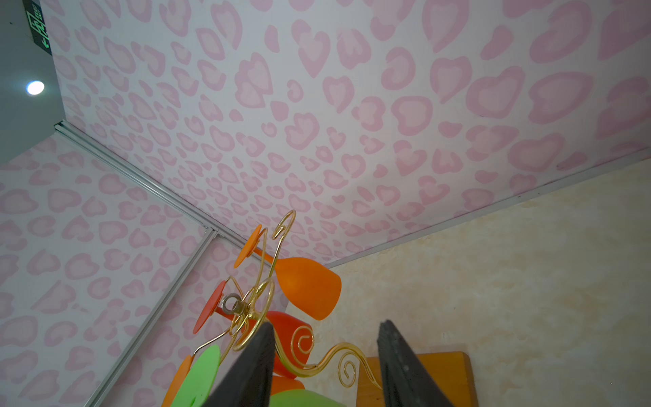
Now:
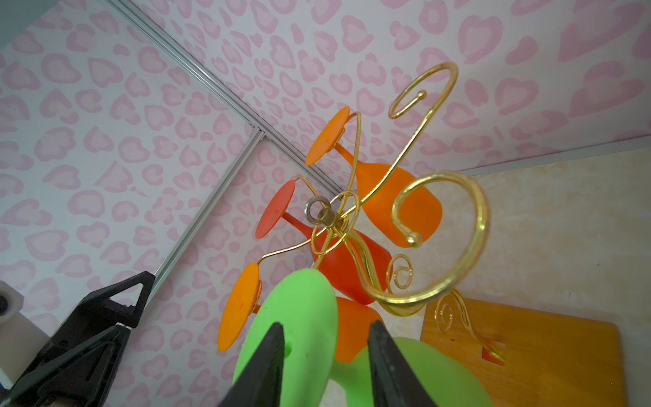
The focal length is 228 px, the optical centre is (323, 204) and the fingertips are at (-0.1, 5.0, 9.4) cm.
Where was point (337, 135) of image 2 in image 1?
[253, 245]
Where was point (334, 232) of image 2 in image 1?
[244, 318]
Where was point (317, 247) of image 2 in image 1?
[236, 332]
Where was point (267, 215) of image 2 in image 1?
[203, 314]
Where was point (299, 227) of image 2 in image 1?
[230, 317]
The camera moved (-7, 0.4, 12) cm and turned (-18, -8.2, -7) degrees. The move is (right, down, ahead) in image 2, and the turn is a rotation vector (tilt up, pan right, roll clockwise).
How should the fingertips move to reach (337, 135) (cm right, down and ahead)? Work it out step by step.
Same point in image 1: (253, 245)
Lens distortion: small
Without the rotation = (253, 245) rotated by (18, 8.2, 7) degrees = (288, 166)
Parallax in x = 288 − 337 = -49 px
Pixels from centre = 288 − 323 = -35 px
Depth = (focal length × move right − pixels from centre × move ahead) / parallax = (228 × (-7) − (-35) × 12) / (-49) = (-1596 − (-420)) / (-49) = -1176 / (-49) = 24.0 cm
Right of the camera ≈ 1.4 cm
Down from the camera ≈ -6.9 cm
Offset = (right, down, depth) − fingertips = (1.4, -6.9, 24.0) − (-0.1, 5.0, 9.4) = (1.5, -11.9, 14.6) cm
If I closed now, would that point be between the fingertips? no
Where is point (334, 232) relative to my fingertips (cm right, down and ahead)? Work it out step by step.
Same point in image 1: (244, 318)
Lens distortion: small
Without the rotation = (244, 318) rotated by (18, 8.2, 7) degrees = (277, 229)
Parallax in x = 277 − 334 = -57 px
Pixels from centre = 277 − 323 = -46 px
Depth = (focal length × move right − pixels from centre × move ahead) / parallax = (228 × (-7) − (-46) × 12) / (-57) = (-1596 − (-552)) / (-57) = -1044 / (-57) = 18.3 cm
Right of the camera ≈ 0.9 cm
Down from the camera ≈ 2.1 cm
Offset = (right, down, depth) − fingertips = (0.9, 2.1, 18.3) − (-0.1, 5.0, 9.4) = (1.0, -2.9, 8.9) cm
If I closed now, would that point be between the fingertips? no
